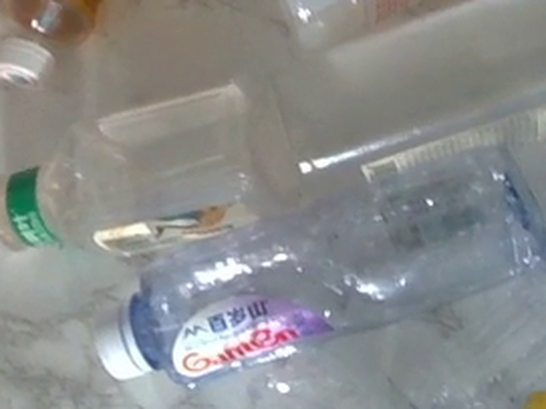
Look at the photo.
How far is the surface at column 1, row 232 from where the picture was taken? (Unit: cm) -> 37.9 cm.
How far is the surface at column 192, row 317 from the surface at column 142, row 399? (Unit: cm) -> 7.1 cm.
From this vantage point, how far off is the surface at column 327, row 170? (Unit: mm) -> 326 mm.
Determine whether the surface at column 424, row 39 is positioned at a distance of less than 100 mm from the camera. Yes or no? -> No.
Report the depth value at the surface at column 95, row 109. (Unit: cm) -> 43.0 cm.
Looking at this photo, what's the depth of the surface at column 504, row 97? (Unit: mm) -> 319 mm.
